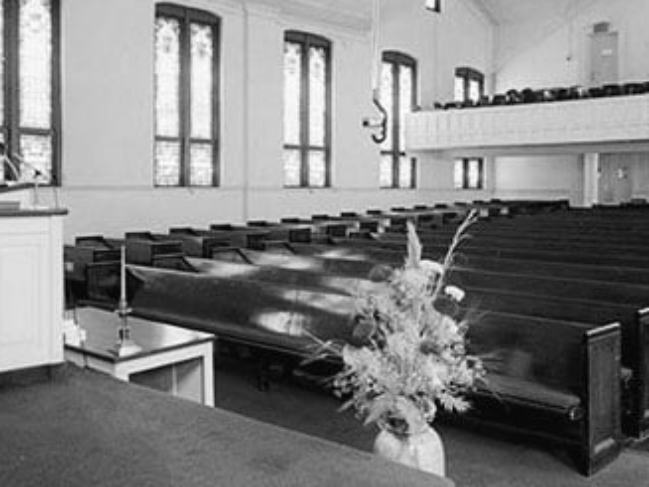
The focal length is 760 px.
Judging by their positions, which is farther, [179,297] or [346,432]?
[179,297]

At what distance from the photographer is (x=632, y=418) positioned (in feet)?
13.4

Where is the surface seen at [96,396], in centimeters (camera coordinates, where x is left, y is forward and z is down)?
(95, 335, 63)

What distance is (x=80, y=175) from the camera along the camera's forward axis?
10.9m

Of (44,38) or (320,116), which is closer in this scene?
(44,38)

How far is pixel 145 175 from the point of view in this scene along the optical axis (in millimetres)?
11679

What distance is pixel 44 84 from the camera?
1062 centimetres

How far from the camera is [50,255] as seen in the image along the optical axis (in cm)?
341

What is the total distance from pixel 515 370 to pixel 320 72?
11105 millimetres

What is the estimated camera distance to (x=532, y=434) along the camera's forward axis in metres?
4.00

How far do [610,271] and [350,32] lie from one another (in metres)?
10.1

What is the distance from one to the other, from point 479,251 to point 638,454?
158 inches

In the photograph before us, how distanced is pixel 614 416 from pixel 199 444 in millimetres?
2192

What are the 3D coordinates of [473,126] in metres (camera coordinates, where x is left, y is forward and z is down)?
(-3.00, 15.10, -2.36)

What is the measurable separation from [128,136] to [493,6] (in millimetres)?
10524

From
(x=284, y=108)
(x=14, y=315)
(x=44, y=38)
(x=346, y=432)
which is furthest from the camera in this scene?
(x=284, y=108)

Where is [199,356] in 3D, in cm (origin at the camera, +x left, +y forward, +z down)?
(66, 416, 59)

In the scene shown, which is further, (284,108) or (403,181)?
(403,181)

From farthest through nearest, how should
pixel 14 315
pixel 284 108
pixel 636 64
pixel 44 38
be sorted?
pixel 636 64 → pixel 284 108 → pixel 44 38 → pixel 14 315

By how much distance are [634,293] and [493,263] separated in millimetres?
1883

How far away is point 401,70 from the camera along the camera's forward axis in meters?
16.3

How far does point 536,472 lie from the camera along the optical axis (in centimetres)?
370

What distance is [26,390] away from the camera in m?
3.39
